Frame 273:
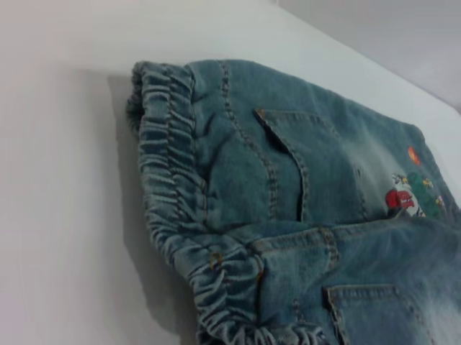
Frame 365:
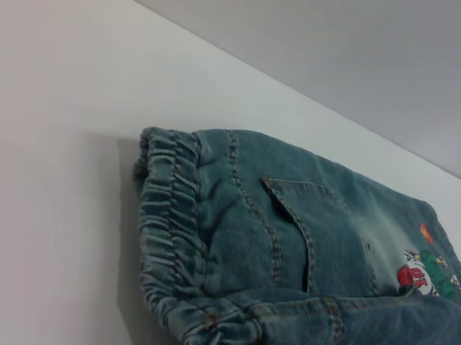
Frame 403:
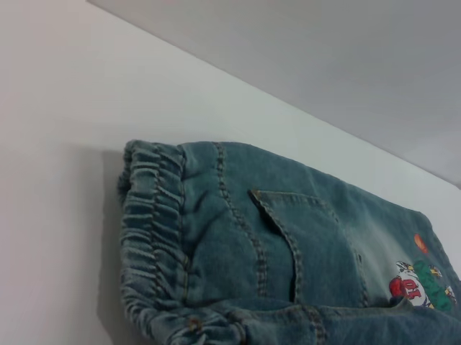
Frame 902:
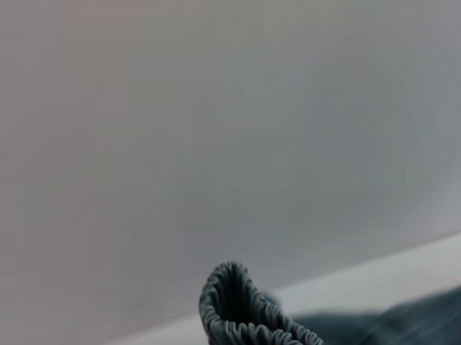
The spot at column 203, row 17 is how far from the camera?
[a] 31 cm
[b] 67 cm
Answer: a
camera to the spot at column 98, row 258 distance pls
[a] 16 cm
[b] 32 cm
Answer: b
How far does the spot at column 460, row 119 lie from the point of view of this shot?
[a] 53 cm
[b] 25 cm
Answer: a
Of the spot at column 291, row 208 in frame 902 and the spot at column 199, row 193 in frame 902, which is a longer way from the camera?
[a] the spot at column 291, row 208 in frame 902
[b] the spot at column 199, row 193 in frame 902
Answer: a
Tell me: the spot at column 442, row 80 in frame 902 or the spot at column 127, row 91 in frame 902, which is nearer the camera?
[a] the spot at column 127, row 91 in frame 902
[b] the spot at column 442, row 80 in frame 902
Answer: a
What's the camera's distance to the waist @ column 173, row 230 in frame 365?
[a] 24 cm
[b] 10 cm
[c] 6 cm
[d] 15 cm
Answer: a
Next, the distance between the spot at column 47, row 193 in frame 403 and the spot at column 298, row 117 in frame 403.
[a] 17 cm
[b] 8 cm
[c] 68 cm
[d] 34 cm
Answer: d
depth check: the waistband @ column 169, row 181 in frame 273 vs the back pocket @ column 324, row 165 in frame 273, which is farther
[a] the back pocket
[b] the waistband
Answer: a
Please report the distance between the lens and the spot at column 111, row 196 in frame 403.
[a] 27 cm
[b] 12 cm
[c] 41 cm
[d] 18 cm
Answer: a
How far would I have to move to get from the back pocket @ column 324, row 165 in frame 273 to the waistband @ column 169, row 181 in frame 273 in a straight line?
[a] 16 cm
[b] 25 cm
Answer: a
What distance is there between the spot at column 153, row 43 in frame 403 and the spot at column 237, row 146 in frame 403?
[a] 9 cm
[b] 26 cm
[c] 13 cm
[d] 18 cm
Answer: c
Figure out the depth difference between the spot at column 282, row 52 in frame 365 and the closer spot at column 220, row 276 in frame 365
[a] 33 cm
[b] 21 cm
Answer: b
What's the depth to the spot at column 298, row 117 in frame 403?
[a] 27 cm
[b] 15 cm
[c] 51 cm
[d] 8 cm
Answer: c
